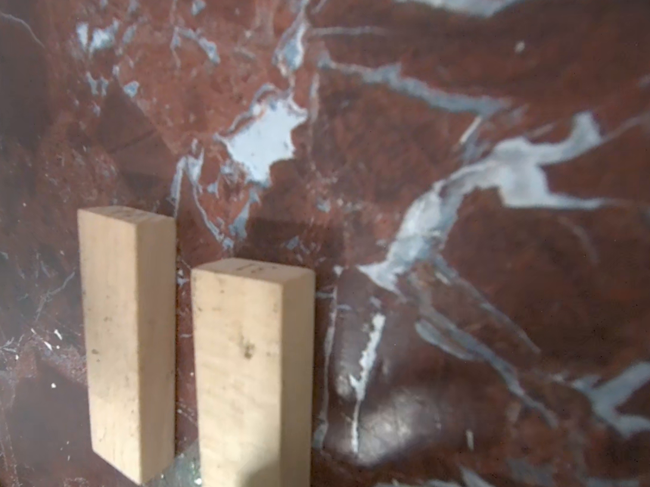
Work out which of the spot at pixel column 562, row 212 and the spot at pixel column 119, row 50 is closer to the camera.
spot at pixel column 562, row 212

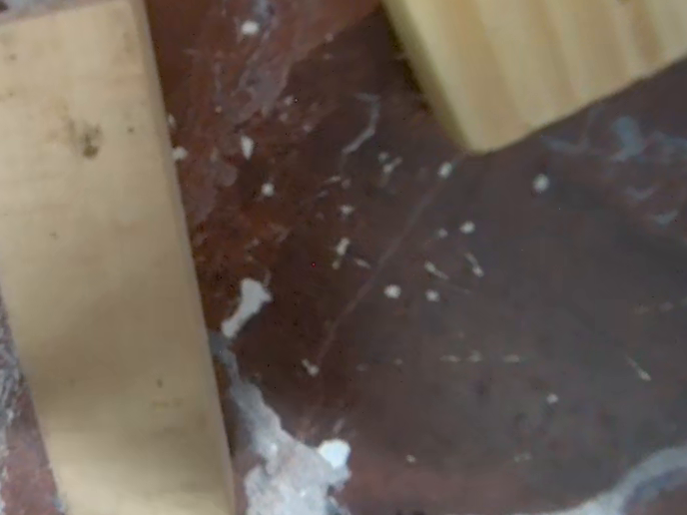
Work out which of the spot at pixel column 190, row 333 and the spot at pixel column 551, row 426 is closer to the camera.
spot at pixel column 190, row 333

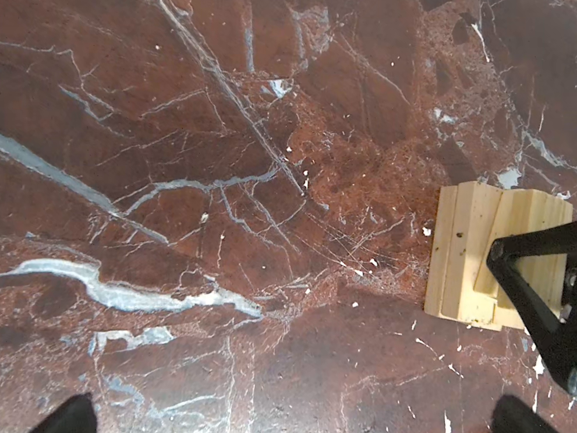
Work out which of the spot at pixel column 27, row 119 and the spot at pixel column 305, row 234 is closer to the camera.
spot at pixel column 27, row 119

